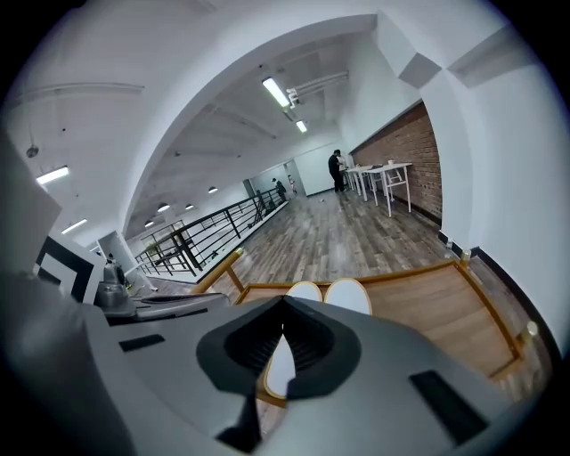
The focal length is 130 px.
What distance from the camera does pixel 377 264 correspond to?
113.0 centimetres

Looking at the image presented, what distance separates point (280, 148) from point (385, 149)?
3.971 meters

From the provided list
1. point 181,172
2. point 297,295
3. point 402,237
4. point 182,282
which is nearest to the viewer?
point 297,295

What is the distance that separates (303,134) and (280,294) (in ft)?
19.672

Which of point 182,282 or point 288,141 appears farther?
point 288,141

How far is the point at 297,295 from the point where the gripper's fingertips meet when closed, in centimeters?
27.6

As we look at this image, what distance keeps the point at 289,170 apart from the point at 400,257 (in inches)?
198.98

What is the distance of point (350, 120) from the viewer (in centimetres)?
290.2

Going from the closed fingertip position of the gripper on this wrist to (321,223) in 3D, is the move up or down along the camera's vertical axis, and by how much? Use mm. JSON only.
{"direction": "up", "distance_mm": 227}

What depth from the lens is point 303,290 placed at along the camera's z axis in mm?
351

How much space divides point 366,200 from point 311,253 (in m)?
2.210

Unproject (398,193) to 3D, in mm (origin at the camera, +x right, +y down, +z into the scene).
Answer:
(2239, -737, 2106)

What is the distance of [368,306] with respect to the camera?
22.1 centimetres

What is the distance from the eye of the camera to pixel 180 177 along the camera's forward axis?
4.362 metres

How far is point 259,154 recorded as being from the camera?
16.273 feet

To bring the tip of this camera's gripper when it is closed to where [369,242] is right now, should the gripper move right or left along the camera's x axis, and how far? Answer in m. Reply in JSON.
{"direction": "right", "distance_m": 1.064}

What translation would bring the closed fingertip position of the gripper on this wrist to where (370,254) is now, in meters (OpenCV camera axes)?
(0.956, 0.194, 1.198)

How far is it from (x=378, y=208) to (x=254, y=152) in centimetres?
486.4

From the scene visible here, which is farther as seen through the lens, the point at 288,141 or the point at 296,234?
the point at 288,141

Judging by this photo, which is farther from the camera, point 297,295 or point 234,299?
point 234,299

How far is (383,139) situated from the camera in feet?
6.349

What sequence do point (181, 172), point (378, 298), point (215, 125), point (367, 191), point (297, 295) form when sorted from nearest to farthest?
point (378, 298) < point (297, 295) < point (215, 125) < point (367, 191) < point (181, 172)

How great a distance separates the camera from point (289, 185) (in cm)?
522.0

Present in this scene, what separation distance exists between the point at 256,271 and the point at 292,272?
0.588m

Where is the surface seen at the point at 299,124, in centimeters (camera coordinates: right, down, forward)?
(55.2, -365.5, 386.3)

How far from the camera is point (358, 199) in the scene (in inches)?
129.37

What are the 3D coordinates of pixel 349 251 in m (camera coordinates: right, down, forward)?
(0.789, 0.240, 1.506)
